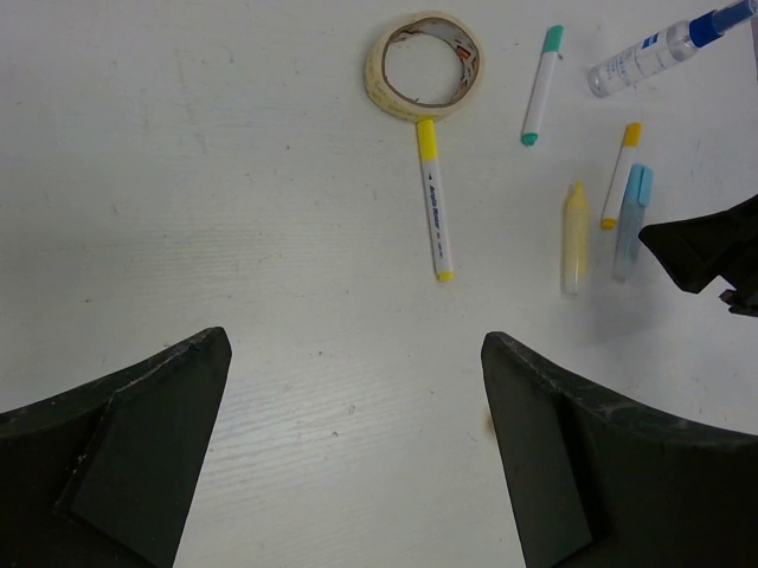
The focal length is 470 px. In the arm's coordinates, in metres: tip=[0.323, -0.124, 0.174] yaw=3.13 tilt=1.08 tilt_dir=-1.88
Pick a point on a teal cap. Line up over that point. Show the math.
Teal cap: at (553, 36)
Going straight down, the gripper lands at: (239, 342)
Gap right in the picture ≈ 0.266 m
Gap up in the picture ≈ 0.280 m
Picture right, in the arm's axes = (cos(yaw), sin(yaw)) = (cos(3.13), sin(3.13)) = (-1.000, 0.012)
Picture up, in the arm's axes = (-sin(yaw), cos(yaw)) = (-0.012, -1.000)
Move = gap right · picture right + gap up · picture up = 0.266 · (-1.000, 0.012) + 0.280 · (-0.012, -1.000) = (-0.269, -0.277) m
Goal = tip + move = (0.323, -0.124) + (-0.269, -0.277) = (0.054, -0.401) m
Distance to move = √((-0.269)² + (-0.277)²) = 0.386 m
Lined up before moving (within 0.02 m)? 0.386 ≥ 0.02, so no
